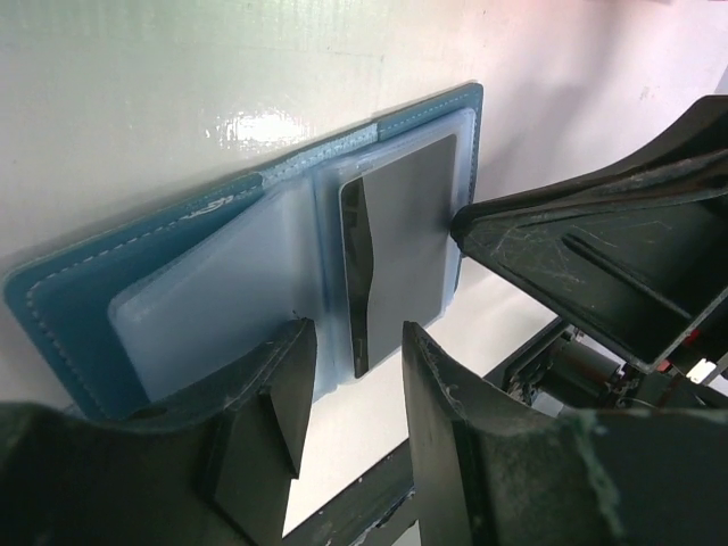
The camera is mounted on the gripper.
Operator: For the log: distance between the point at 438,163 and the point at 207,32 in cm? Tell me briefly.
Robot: 8.4 cm
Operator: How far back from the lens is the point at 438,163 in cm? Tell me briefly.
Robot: About 15.1 cm from the camera.
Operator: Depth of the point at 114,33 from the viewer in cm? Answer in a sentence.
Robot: I'd say 7.8 cm.
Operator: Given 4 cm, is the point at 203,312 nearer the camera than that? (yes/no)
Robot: no
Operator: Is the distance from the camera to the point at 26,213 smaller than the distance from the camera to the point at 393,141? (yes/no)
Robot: yes
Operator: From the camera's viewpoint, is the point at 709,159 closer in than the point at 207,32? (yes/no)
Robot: no
